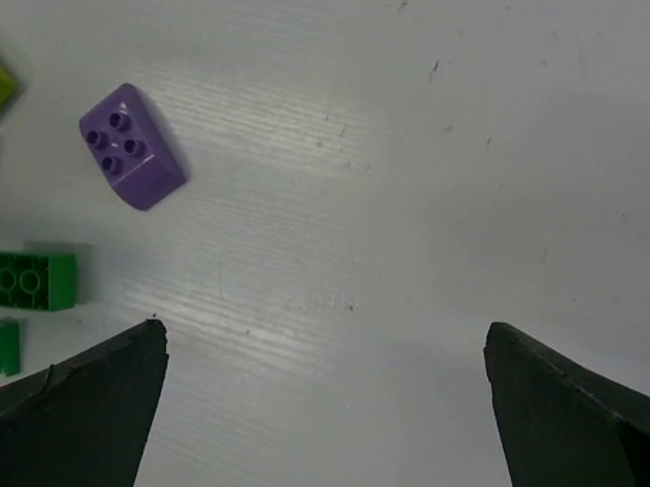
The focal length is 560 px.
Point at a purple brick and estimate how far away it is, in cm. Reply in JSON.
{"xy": [138, 163], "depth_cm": 28.8}
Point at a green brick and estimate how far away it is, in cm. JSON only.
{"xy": [17, 280], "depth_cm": 30.8}
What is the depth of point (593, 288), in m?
0.26
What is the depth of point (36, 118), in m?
0.32
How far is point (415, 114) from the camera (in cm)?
27.1
